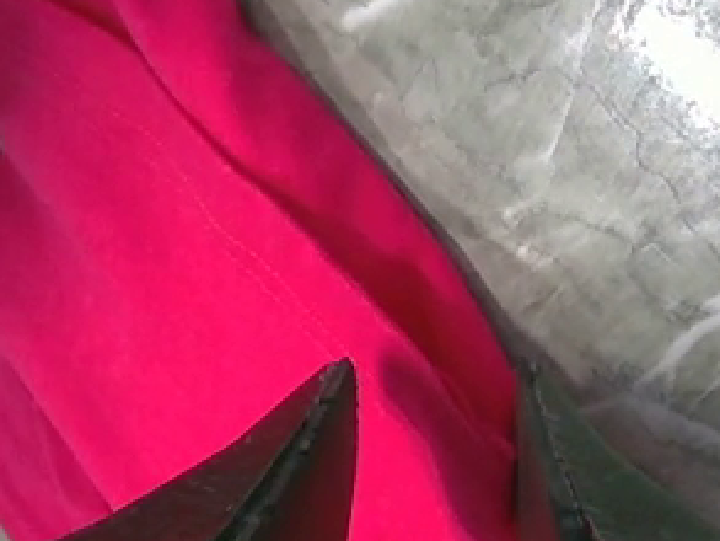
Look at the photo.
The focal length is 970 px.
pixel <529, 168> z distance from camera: 6 inches
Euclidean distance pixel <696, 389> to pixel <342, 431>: 2 inches
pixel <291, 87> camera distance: 7 inches
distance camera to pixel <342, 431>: 6 inches
